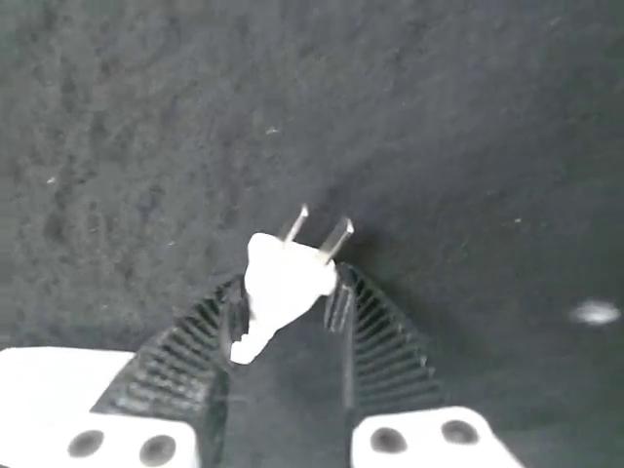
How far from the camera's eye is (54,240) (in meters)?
0.135

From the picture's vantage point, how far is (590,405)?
12.3 centimetres

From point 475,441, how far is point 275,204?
0.075m

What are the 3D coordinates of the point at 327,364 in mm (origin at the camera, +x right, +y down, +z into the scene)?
(6, 40, 130)

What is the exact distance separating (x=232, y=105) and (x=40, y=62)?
0.057 m

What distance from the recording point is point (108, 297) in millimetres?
136

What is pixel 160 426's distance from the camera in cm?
7.7

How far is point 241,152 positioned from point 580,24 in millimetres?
91

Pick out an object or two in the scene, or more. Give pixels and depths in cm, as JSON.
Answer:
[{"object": "white plug", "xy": [285, 271], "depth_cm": 11.5}]

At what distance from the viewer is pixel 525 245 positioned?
118mm

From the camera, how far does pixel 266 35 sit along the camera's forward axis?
11.7 cm

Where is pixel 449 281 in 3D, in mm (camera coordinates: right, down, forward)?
(39, 15, 122)

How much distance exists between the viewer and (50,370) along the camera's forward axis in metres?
0.142

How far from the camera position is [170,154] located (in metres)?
0.126

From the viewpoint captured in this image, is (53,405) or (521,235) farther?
(53,405)

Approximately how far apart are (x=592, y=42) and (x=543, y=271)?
0.192 feet

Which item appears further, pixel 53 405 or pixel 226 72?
pixel 53 405

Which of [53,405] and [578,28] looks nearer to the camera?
[578,28]
